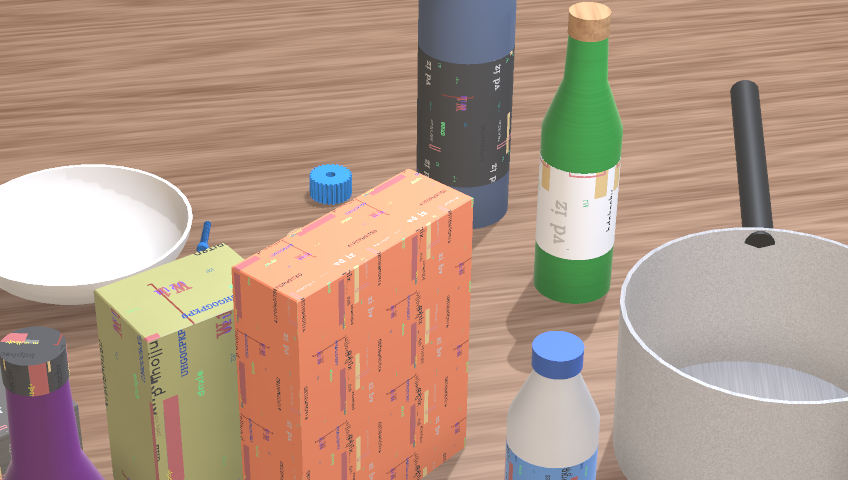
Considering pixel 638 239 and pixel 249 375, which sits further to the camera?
pixel 638 239

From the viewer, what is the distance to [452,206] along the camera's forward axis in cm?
110.1

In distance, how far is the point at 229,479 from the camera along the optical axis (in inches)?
45.41

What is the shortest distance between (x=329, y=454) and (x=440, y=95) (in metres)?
0.391

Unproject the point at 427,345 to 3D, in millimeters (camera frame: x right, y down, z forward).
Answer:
(2, 67, 1133)

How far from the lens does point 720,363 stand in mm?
1295

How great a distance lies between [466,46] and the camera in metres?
1.363

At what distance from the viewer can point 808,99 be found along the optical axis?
64.90 inches

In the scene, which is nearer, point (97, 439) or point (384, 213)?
point (384, 213)

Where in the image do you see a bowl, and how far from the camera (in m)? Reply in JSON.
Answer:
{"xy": [86, 230], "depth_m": 1.434}

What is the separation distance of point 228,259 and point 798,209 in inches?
22.04

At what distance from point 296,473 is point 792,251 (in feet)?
1.291

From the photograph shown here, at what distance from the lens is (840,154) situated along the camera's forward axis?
1563mm

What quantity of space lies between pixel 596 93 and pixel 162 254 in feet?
1.195

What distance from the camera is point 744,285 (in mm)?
1264

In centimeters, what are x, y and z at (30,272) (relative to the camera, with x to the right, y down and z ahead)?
(-30.5, 2.5, 138.4)

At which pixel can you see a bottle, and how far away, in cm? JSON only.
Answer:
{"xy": [579, 168], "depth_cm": 130.0}

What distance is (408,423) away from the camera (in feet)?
3.774

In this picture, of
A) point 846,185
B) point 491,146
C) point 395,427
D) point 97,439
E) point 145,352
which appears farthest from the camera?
point 846,185
